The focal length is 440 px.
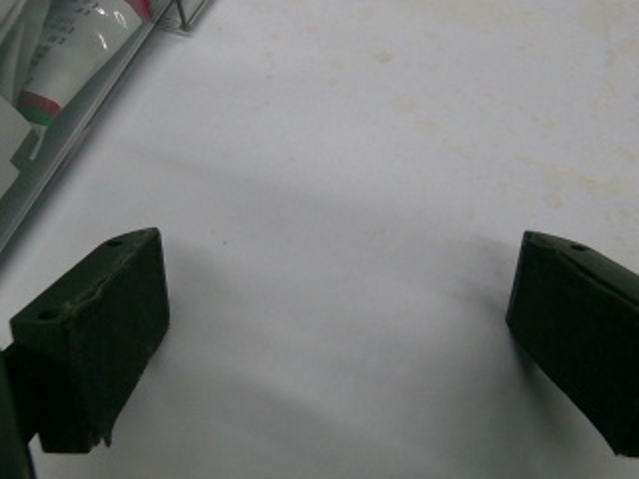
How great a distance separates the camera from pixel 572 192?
122 millimetres

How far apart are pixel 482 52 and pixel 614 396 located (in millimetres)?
116

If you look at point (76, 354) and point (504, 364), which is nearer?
point (76, 354)

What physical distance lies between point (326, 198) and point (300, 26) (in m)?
0.069

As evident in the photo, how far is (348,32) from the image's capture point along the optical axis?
14.7cm

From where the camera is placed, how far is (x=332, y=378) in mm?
96

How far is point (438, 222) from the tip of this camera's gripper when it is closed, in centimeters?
2.9

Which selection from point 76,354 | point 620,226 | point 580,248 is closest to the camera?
point 76,354

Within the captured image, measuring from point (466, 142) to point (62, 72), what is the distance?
0.112 meters

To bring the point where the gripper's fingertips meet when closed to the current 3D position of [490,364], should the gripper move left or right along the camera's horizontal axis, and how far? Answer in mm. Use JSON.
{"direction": "right", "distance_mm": 34}

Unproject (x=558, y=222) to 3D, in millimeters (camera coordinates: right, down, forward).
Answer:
(63, -4, 117)

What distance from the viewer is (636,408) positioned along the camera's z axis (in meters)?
0.065

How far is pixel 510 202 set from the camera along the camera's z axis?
11.9cm

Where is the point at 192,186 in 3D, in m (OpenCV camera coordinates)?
(-0.034, -0.014, 0.116)

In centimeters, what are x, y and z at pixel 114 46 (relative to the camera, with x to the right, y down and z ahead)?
(-6.0, -5.6, 12.4)

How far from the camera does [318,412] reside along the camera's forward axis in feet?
0.303

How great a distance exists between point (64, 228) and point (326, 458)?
0.084m

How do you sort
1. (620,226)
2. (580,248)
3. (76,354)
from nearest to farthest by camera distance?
(76,354), (580,248), (620,226)

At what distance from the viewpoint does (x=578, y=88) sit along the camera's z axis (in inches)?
5.51

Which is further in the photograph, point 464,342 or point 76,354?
point 464,342

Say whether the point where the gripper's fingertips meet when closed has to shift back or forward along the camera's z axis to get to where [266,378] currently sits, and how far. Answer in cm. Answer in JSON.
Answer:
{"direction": "back", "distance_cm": 1.8}

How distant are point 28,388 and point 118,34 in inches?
4.18

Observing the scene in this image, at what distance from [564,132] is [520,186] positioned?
2.6cm

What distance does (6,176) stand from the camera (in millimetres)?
94

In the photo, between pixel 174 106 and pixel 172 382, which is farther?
pixel 174 106

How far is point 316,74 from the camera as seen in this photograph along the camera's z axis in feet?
0.450

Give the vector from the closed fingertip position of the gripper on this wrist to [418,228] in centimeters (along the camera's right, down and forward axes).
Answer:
(2.1, -0.9, 0.1)
